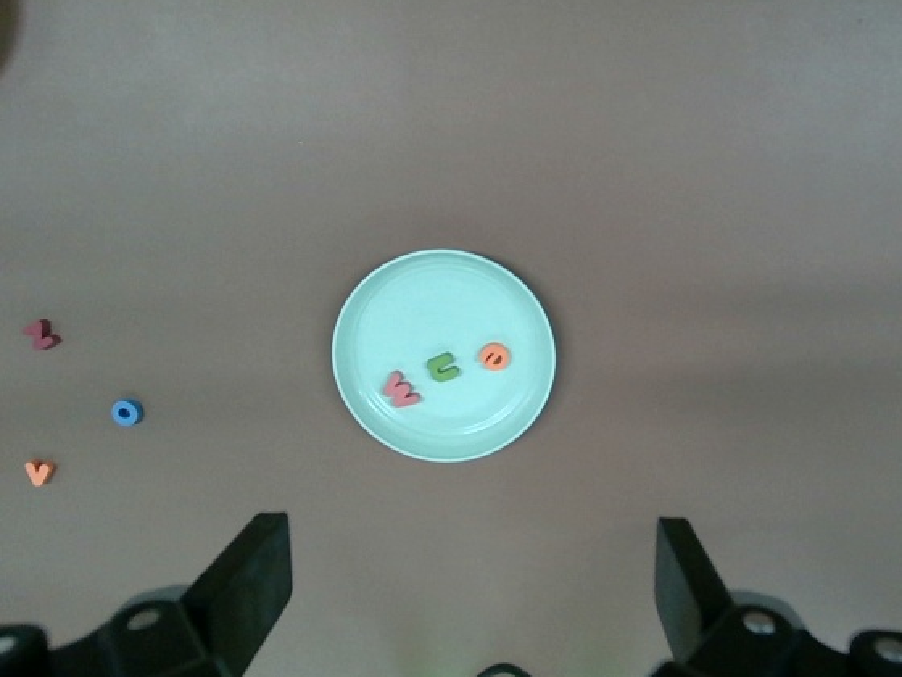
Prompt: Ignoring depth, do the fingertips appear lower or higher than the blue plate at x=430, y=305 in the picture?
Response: lower

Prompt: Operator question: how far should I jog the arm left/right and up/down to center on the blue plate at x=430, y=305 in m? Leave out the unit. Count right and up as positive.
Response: [-0.065, 0.012]

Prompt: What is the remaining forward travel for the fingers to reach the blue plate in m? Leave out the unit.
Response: 0.405

